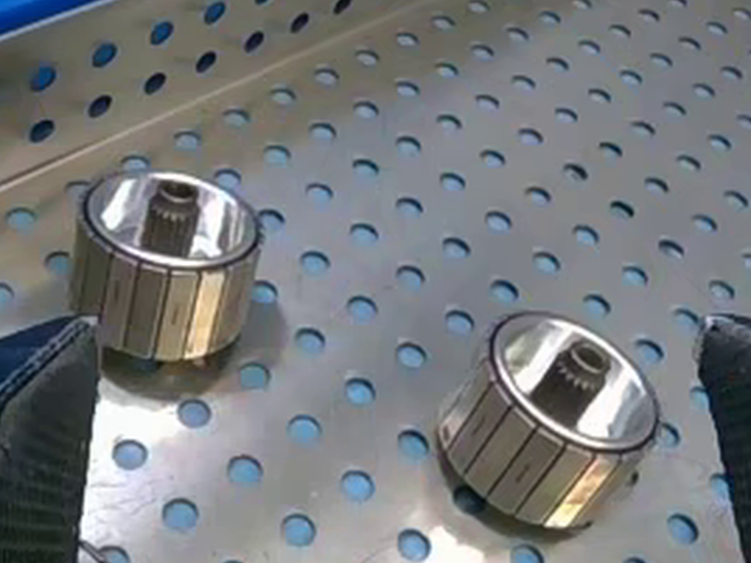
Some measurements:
The metal roller located at (163, 242) width? -> around 3.3 cm
What depth would a depth sensor at the camera report for the metal roller located at (163, 242)? -> around 20.5 cm
